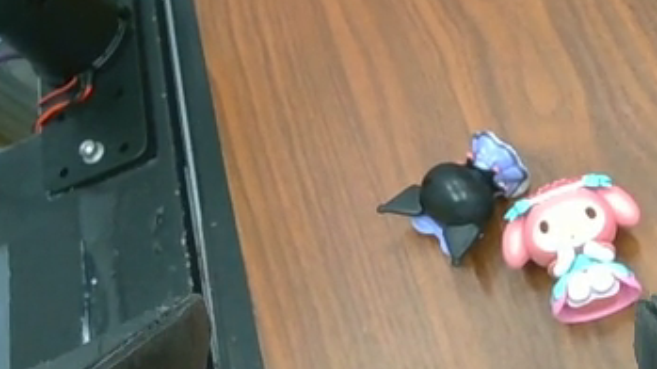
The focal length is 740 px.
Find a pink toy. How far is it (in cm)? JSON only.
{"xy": [561, 228], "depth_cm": 30.1}
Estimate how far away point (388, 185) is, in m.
0.376
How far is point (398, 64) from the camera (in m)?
0.403
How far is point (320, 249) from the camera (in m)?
0.372
